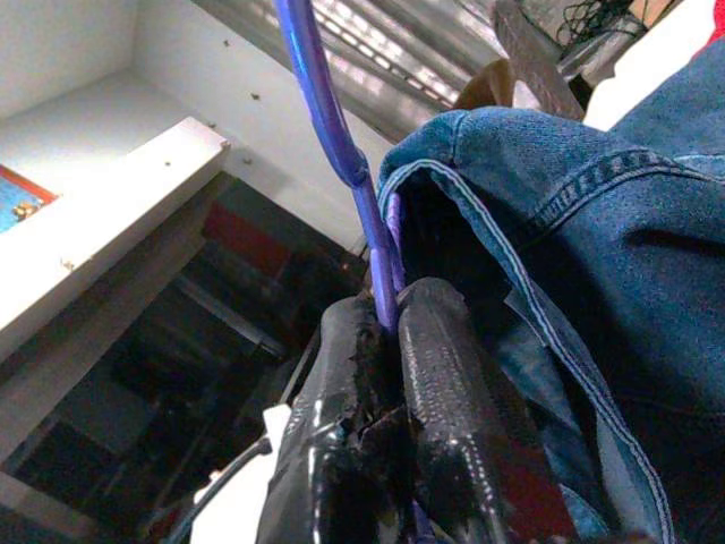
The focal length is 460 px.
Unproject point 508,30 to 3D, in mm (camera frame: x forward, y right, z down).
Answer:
(1072, 338, -554)

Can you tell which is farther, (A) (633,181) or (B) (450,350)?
(A) (633,181)

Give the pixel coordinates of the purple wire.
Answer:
[339, 146]

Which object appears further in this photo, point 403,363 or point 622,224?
point 622,224

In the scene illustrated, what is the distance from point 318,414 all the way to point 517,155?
0.112 metres

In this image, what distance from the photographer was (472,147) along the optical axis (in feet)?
0.474

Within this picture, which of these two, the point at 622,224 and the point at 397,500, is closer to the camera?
the point at 397,500

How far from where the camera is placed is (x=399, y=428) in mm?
66

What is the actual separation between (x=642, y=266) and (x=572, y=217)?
2.4 centimetres

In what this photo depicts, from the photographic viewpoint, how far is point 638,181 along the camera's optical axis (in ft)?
0.430

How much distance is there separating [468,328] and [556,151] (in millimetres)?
88

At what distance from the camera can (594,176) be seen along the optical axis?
135mm

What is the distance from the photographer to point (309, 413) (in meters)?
0.062

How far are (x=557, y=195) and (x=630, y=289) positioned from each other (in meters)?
0.035

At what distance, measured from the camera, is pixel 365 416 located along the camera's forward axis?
62 mm

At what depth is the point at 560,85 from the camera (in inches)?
44.02

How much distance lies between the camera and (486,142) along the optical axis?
0.473ft

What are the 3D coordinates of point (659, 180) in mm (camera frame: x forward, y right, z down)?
(130, 84, -24)
